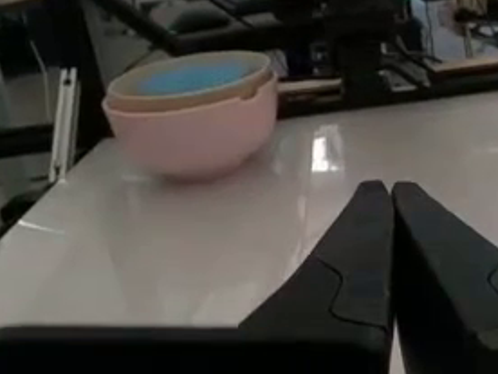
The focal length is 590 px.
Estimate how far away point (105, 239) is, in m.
0.50
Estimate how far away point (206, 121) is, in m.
0.54
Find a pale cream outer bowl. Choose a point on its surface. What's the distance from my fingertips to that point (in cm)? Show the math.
Where the fingertips would meet: at (386, 205), depth ~ 10.9 cm
Pale cream outer bowl: at (199, 140), depth ~ 54.9 cm
Ahead = object depth - fingertip depth = 54.9 - 10.9 = 44.0 cm
Right of the fingertips ~ -13.2 cm
Down from the fingertips ~ 1.4 cm
Distance = sqrt(ahead**2 + right**2 + down**2) = sqrt(44.0**2 + (-13.2)**2 + 1.4**2) = 46.0 cm
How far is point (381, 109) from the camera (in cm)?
72.8
